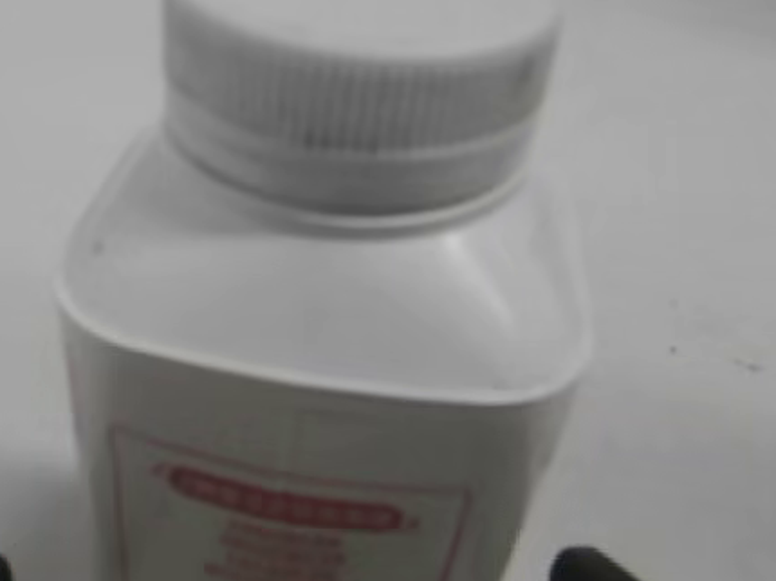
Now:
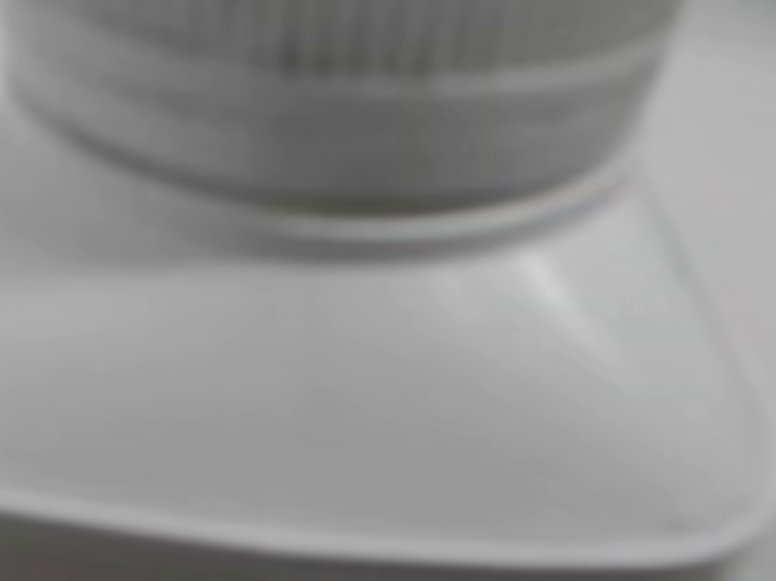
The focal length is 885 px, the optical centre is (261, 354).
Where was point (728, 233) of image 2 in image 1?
[754, 229]
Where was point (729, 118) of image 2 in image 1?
out of view
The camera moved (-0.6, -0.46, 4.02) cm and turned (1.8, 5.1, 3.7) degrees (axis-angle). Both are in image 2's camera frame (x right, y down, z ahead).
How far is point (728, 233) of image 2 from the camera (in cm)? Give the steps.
Match in image 1: (754, 229)
Lens distortion: small
Corrected for the turn = (754, 229) rotated by (-1.8, -5.1, -3.7) degrees = (646, 234)
Disparity in x = 646 − 728 = -82 px
Pixels from centre = 646 − 261 = 385 px
Depth = (focal length × move right − pixels from centre × move ahead) / disparity = (885 × (-0.6) − 385 × 4.02) / (-82) = (-531 − 1547.7) / (-82) = -2078.7 / (-82) = 25.3 cm
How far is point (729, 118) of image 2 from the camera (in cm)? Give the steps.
Match in image 1: out of view, so can't triangulate
Depth ≈ 31.6 cm
